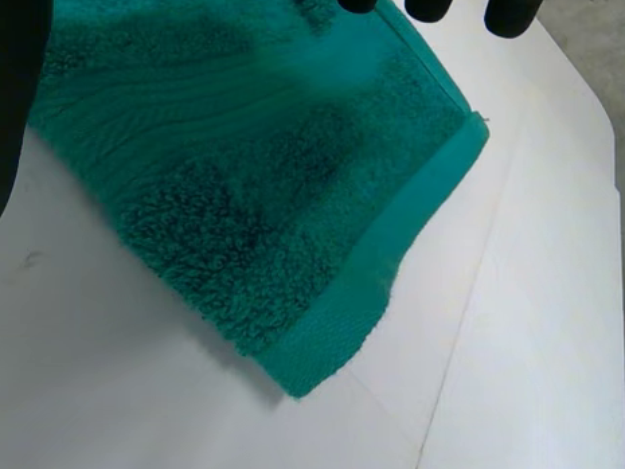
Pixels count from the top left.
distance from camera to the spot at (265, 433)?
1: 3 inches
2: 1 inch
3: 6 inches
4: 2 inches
3
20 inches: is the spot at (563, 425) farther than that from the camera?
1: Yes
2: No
2
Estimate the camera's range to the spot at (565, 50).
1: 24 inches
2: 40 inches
1
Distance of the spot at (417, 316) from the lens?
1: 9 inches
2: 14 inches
1
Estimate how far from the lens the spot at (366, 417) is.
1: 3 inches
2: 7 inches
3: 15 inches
2
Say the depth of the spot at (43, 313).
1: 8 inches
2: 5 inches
2
